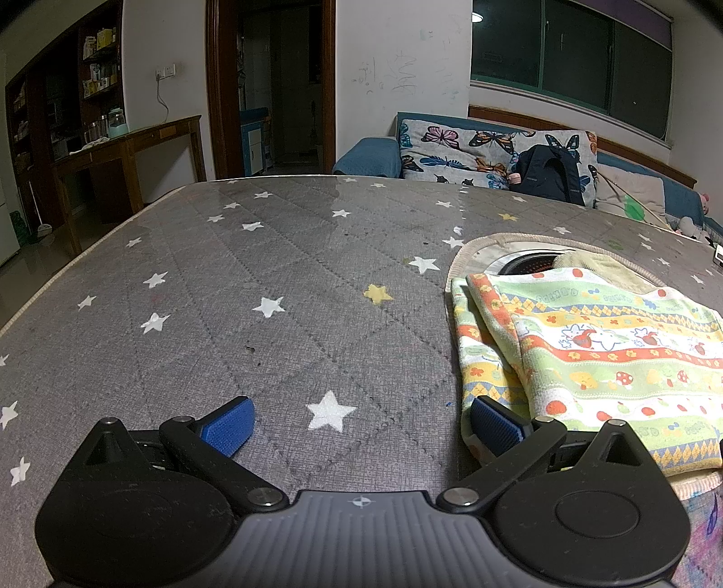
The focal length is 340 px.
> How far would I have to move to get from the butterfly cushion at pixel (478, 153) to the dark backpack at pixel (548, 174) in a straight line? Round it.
0.4 m
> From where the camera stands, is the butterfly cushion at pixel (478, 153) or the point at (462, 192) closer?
the point at (462, 192)
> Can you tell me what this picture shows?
A two-fingered black gripper is over a grey star-patterned surface with a colourful patterned cloth on the right, in a room with a blue sofa, cushions and a wooden side table behind.
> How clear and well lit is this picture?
The picture is fairly sharp and evenly lit by indoor light, with dark windows in the background.
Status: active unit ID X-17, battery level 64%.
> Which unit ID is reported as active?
X-17
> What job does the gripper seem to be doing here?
Probably handling or folding a patterned cloth
